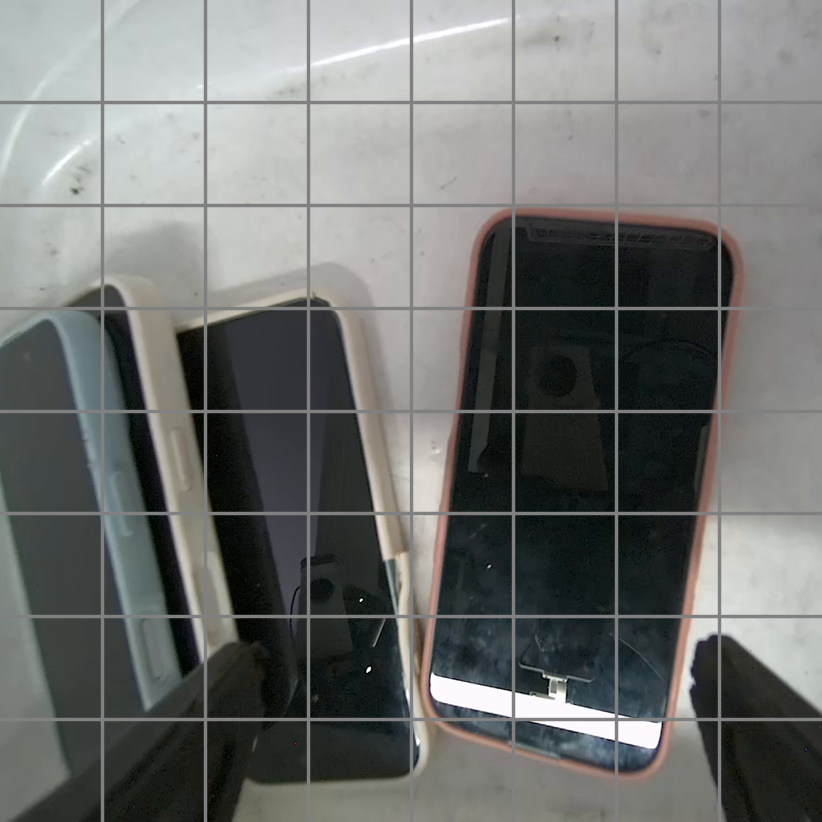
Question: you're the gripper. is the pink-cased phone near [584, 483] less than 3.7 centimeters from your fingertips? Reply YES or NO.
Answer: NO.

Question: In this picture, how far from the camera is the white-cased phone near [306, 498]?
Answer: Approximately 14.8 centimeters.

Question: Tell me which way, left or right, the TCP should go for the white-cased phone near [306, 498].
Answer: I'd say left.

